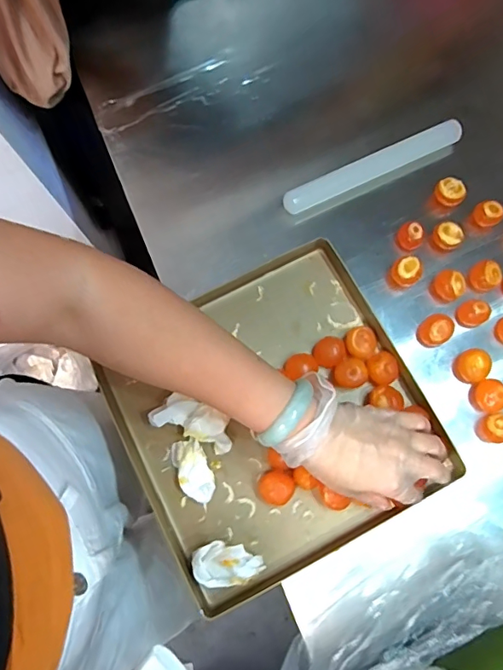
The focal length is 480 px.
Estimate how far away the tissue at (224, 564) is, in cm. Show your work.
Opposite edges: (191, 568), (263, 561)
True span ≈ 6.6 cm
Apparent span = √((263 − 191)² + (568 − 561)²) = 72 px
Distance = focal length × true span / apparent span = 480 × 6.6 / 72 = 44.0 cm
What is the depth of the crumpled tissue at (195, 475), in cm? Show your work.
Opposite edges: (183, 440), (205, 505)
True span ≈ 6.7 cm
Apparent span = √((205 − 183)² + (505 − 440)²) = 69 px
Distance = focal length × true span / apparent span = 480 × 6.7 / 69 = 46.6 cm
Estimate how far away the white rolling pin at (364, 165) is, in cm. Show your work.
Opposite edges: (283, 207), (462, 128)
True span ≈ 22.4 cm
Apparent span = √((462 − 283)² + (207 − 128)²) = 196 px
Distance = focal length × true span / apparent span = 480 × 22.4 / 196 = 54.9 cm
